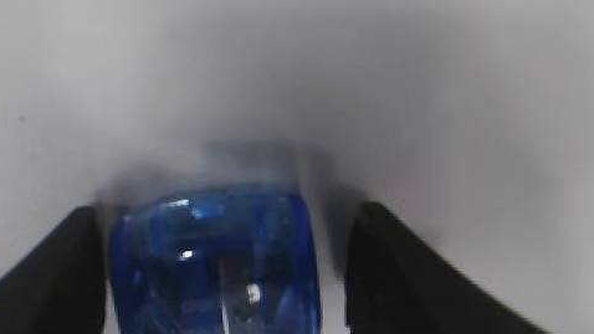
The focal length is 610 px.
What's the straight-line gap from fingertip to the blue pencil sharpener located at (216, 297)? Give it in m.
roughly 0.019 m

